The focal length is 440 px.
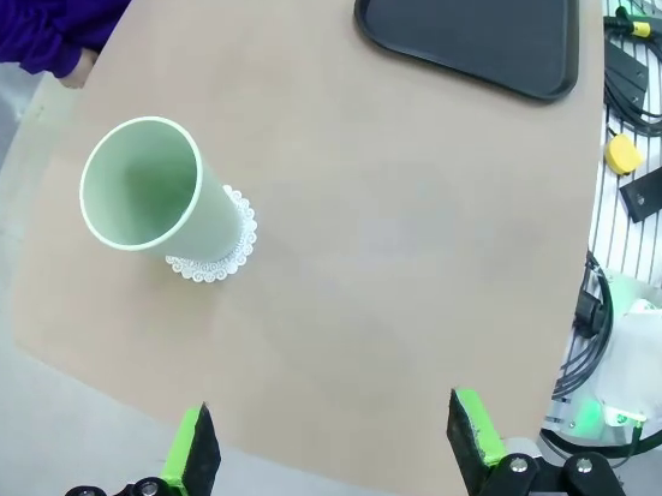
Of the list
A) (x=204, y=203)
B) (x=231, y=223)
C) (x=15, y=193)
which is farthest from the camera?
(x=15, y=193)

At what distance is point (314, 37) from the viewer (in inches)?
16.84

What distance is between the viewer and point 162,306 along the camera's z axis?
37.6 cm

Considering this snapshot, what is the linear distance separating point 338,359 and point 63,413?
123.0cm

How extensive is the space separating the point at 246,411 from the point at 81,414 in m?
1.114

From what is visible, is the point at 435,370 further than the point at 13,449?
No

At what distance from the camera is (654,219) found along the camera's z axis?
56.0 cm

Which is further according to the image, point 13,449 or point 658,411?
point 13,449

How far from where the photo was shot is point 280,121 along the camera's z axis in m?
0.410

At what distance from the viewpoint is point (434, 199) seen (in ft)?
1.313

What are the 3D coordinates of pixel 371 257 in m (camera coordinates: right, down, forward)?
(0.037, 0.009, 0.390)

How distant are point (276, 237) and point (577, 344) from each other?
405mm

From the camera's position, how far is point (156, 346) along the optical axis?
1.214 feet

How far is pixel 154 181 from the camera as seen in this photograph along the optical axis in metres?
0.316

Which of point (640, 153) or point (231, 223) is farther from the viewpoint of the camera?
point (640, 153)

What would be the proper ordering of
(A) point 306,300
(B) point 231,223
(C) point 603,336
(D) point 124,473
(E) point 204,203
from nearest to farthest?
(E) point 204,203 < (B) point 231,223 < (A) point 306,300 < (C) point 603,336 < (D) point 124,473

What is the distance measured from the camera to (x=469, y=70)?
0.419 metres

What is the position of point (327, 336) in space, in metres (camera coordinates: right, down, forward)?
(-0.003, 0.078, 0.377)

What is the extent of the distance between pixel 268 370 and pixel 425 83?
32.1 centimetres

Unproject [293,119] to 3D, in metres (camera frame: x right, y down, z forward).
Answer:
(-0.036, -0.125, 0.410)

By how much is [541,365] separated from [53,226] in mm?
506

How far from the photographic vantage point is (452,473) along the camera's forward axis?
1.177 feet

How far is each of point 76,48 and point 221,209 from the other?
0.499m
